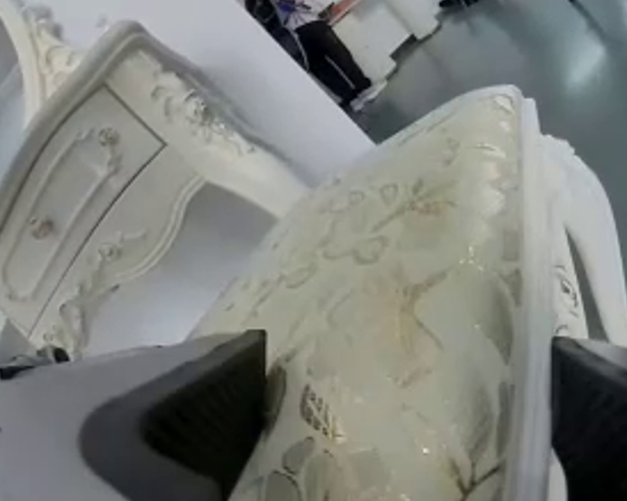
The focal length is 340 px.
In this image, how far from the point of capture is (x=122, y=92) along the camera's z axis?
0.426 meters

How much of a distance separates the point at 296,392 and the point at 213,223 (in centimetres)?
65.0

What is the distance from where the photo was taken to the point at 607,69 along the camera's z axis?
63.8cm

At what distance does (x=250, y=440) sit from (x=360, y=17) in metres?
3.646

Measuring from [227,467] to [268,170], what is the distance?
0.419 meters

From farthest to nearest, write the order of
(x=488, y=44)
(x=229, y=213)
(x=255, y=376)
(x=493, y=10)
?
(x=493, y=10) > (x=488, y=44) > (x=229, y=213) > (x=255, y=376)

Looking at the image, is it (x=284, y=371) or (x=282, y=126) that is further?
(x=282, y=126)

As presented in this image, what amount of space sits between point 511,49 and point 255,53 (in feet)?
3.948

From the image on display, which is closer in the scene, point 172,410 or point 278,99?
point 172,410

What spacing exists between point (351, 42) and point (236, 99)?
8.408 ft

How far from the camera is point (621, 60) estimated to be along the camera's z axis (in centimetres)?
60.7

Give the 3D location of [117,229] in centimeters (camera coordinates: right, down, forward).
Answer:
(-26.6, -1.9, 46.7)

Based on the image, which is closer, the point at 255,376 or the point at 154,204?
the point at 255,376

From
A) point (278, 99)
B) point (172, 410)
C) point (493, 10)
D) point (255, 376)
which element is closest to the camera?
point (172, 410)

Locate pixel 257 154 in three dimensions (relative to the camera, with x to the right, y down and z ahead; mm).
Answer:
(-79, -127, 465)

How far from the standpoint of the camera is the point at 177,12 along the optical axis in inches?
27.62

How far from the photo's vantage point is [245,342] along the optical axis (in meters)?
0.091

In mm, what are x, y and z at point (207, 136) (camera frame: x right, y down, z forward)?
(-146, -146, 452)

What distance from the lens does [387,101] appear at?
2.272 meters

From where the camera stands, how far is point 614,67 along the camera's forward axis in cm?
61.8

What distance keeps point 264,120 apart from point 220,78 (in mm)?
144

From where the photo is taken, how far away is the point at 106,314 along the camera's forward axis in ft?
2.852

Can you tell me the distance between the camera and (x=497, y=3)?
5.990 ft
